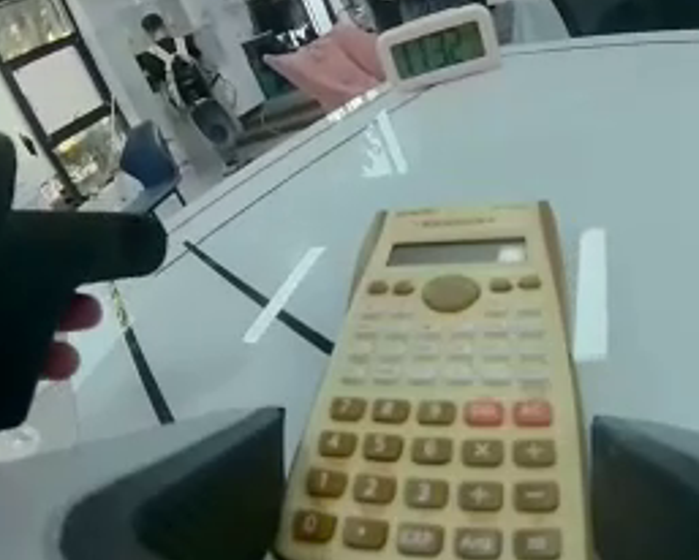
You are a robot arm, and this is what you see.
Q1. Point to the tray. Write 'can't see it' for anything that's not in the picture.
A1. can't see it

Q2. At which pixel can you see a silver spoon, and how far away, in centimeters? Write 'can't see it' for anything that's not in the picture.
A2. can't see it

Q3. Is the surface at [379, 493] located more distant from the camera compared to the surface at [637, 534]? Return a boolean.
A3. true

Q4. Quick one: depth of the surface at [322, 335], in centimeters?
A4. 19 cm

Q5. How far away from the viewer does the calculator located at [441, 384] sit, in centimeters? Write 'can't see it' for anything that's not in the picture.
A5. 10 cm

